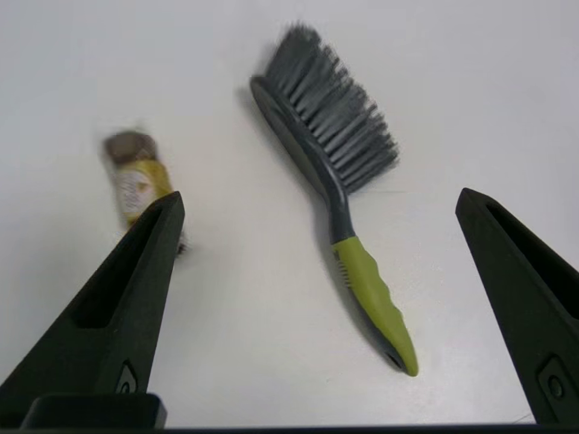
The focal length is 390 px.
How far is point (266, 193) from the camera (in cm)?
35.2
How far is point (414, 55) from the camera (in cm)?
41.0
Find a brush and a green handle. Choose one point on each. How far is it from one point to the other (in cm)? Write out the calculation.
Brush: at (323, 116), depth ≈ 33.0 cm
Green handle: at (358, 266), depth ≈ 30.5 cm
Difference across the image ≈ 12.7 cm
Depth difference = 33.0 - 30.5 = 2.5 cm
Straight-line distance = sqrt(difference across the image^2 + depth difference^2) = sqrt(12.7^2 + 2.5^2) = 12.9 cm
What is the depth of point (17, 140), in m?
0.35
